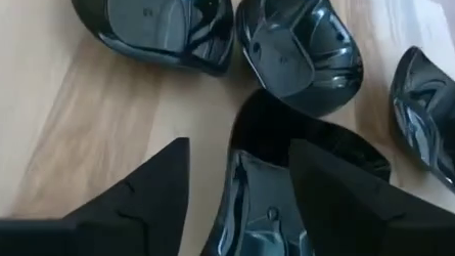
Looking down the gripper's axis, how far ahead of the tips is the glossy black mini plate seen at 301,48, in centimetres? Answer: It's 9.8 centimetres.
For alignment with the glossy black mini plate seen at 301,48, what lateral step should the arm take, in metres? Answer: 0.044 metres to the right, roughly.
